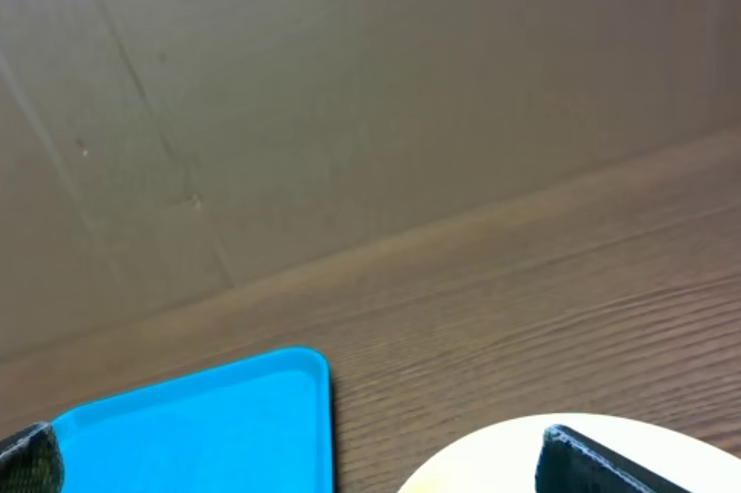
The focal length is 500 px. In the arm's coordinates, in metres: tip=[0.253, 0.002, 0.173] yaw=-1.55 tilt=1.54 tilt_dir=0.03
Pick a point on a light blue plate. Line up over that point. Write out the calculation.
Light blue plate: at (197, 453)
Spot straight below the gripper: below the picture
Error right in the picture ≈ -0.153 m
Error up in the picture ≈ 0.212 m
Picture right, in the arm's axes = (cos(yaw), sin(yaw)) = (cos(-1.55), sin(-1.55)) = (0.021, -1.000)
Picture up, in the arm's axes = (-sin(yaw), cos(yaw)) = (1.000, 0.021)
Move = error right × picture right + error up × picture up = -0.153 × (0.021, -1.000) + 0.212 × (1.000, 0.021) = (0.209, 0.157) m
Target = tip + move = (0.253, 0.002) + (0.209, 0.157) = (0.462, 0.159) m
Distance to move = √(0.209² + 0.157²) = 0.261 m
Already lined up (within 0.02 m)? 0.261 ≥ 0.02, so no
